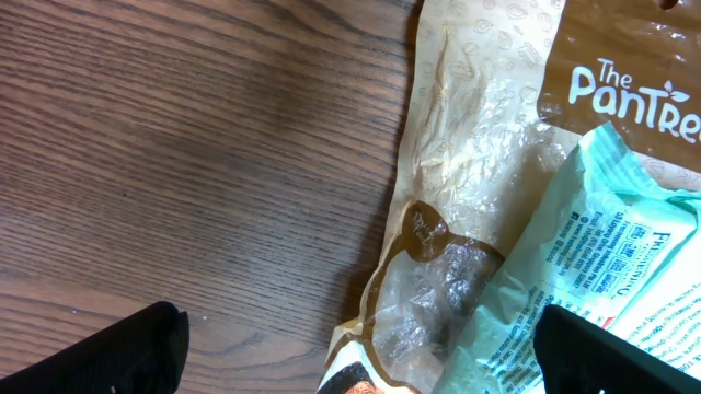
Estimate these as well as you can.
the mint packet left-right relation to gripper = right
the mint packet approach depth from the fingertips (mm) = 5
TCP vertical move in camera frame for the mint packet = up
